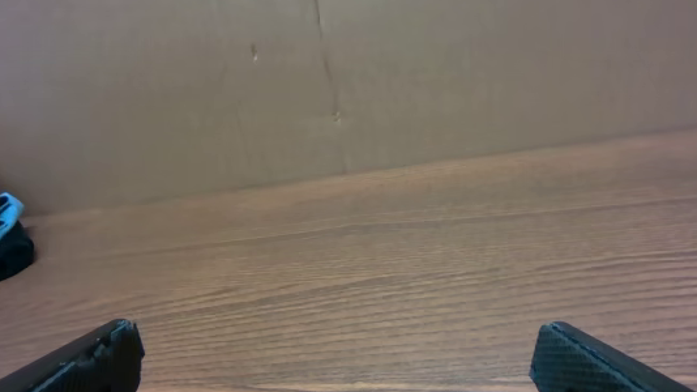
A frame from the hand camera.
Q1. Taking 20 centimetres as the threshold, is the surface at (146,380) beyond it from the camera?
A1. Yes

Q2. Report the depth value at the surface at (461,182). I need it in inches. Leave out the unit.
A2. 22

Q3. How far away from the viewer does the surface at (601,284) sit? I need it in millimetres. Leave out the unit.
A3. 349

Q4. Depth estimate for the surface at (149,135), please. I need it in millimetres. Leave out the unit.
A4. 658

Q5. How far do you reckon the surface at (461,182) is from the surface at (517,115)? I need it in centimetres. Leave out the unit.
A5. 13

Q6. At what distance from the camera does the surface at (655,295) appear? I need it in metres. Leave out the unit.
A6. 0.33

